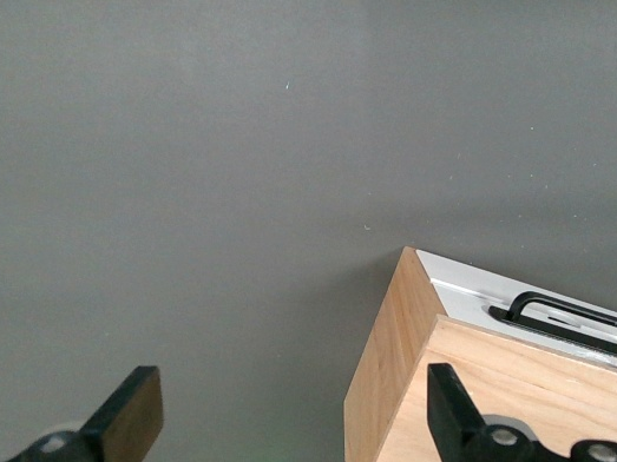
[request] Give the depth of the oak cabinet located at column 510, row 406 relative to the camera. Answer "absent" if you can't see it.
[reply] The camera is 417 mm from the oak cabinet located at column 510, row 406.
